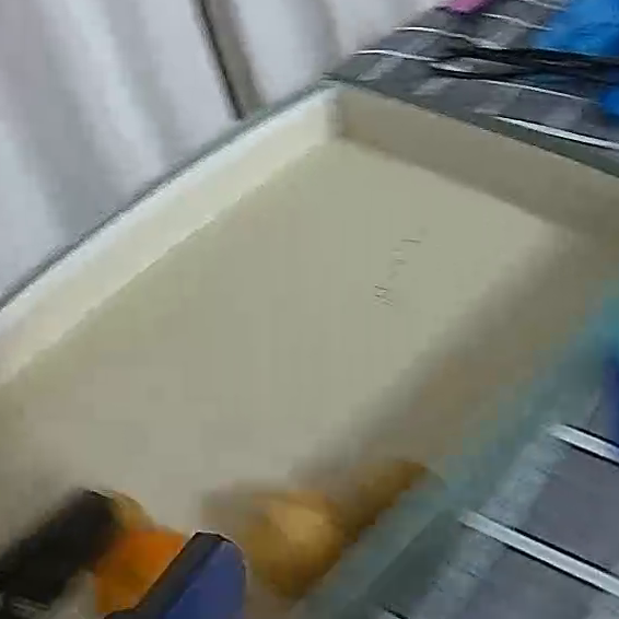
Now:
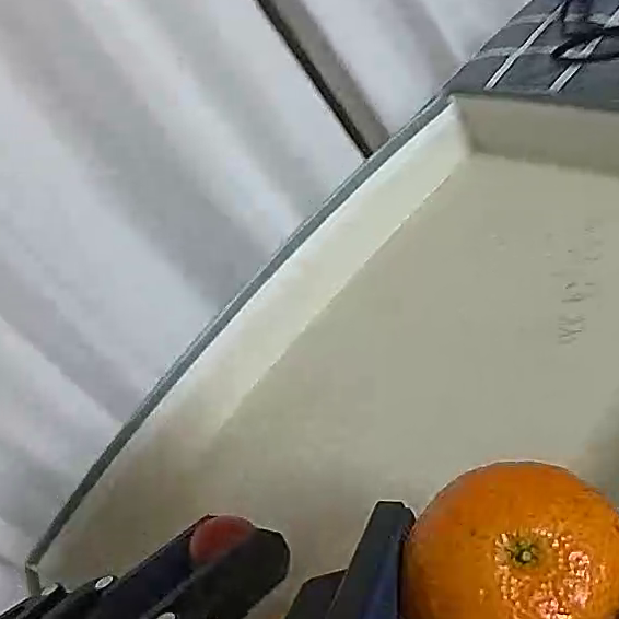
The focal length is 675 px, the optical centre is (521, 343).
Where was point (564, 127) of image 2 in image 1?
[420, 129]
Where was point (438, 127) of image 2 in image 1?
[307, 108]
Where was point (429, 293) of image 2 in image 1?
[270, 249]
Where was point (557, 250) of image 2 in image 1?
[387, 232]
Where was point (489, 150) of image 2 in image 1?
[349, 136]
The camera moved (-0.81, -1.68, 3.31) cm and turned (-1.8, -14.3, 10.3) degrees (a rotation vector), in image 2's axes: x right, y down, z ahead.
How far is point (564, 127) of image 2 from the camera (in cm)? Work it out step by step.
Match in image 1: (420, 129)
Lens distortion: too large to triangulate
Estimated depth: about 26.6 cm
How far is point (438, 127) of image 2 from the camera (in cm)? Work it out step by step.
Match in image 1: (307, 108)
Lens distortion: too large to triangulate
Estimated depth: about 30.0 cm
